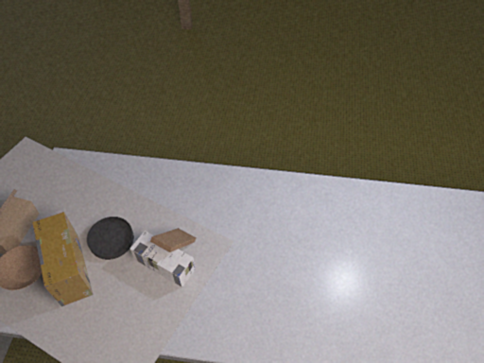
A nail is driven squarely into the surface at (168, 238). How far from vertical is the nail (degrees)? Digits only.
45

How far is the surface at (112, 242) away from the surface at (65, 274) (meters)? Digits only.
0.18

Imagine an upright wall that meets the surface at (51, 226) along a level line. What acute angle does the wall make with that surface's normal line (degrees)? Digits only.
0

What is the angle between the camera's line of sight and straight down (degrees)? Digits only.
36

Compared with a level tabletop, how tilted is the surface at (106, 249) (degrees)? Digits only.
0

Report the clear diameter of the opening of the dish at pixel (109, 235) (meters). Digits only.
0.11

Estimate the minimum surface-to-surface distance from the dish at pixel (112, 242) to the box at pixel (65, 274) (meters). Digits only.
0.02

